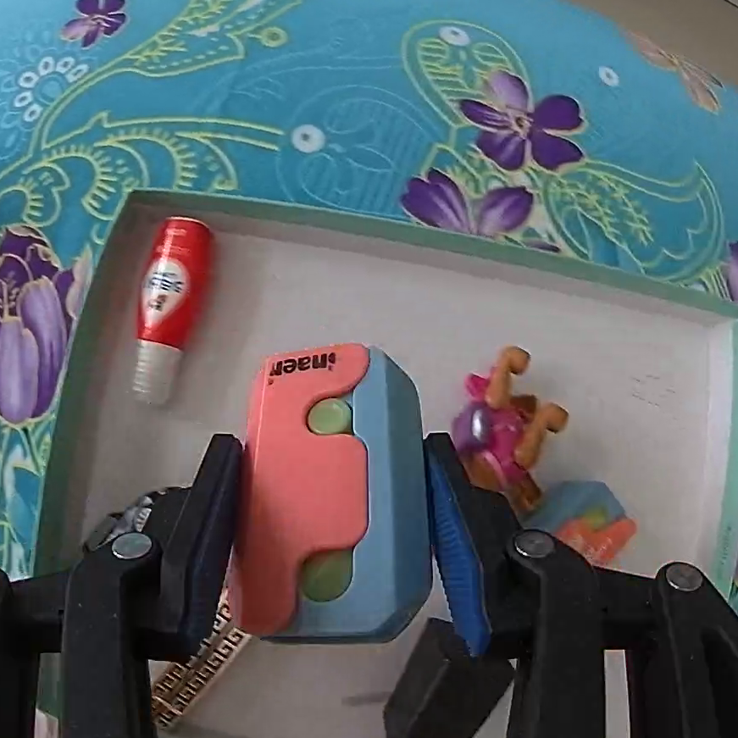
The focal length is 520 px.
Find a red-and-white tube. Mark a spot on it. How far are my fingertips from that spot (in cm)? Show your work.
Where the fingertips would meet: pixel (330, 458), depth ≈ 12.9 cm
Red-and-white tube: pixel (180, 265), depth ≈ 19.9 cm
Forward = object depth - fingertip depth = 19.9 - 12.9 = 7.0 cm
Right of the fingertips ≈ -5.9 cm
Down from the fingertips ≈ -5.6 cm
Distance = √(forward² + right² + down²) = √(7.0² + (-5.9)² + (-5.6)²) = 10.7 cm
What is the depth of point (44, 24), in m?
0.249
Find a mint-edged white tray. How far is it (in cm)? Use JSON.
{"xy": [646, 365], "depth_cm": 20.8}
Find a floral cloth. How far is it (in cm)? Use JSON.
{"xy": [57, 78], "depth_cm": 24.0}
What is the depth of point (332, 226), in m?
0.203
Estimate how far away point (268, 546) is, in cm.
9.5
